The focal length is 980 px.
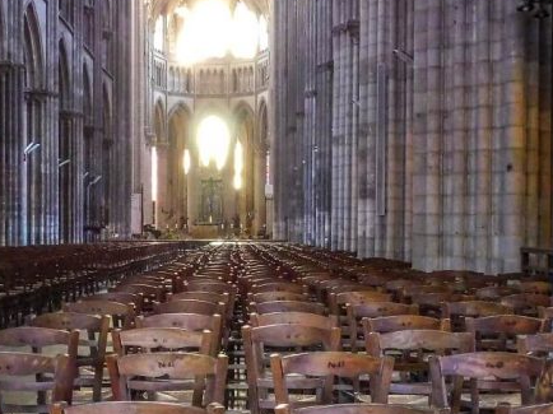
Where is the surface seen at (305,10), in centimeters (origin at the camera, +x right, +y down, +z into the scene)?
(118, -838, 4361)

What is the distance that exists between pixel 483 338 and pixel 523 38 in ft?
31.9

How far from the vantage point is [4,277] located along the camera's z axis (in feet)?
49.0

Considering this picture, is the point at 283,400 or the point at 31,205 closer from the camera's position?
the point at 283,400

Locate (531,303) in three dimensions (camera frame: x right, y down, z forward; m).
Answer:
(2.42, 0.93, 9.47)

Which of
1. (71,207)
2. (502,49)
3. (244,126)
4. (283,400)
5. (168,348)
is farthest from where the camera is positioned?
(244,126)

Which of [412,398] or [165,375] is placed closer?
[165,375]

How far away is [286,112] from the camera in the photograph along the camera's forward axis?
52203 mm

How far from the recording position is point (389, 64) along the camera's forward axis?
25047 mm

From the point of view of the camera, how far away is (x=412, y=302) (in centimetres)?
930

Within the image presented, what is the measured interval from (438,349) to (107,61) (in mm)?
50141

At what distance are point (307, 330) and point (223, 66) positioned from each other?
74.5 metres

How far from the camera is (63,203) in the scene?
42.8m

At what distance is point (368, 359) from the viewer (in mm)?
4246

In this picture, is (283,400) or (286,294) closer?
(283,400)

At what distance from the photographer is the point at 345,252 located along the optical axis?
27253 mm

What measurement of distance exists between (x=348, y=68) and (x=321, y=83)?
6242 mm

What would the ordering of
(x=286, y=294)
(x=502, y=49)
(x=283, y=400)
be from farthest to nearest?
(x=502, y=49)
(x=286, y=294)
(x=283, y=400)

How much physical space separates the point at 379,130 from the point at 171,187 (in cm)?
5299

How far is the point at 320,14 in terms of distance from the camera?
126 feet

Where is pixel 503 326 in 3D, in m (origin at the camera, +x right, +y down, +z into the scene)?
(1.44, 0.77, 6.31)

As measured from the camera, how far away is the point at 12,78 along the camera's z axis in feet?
107

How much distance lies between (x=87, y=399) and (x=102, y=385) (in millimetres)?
149
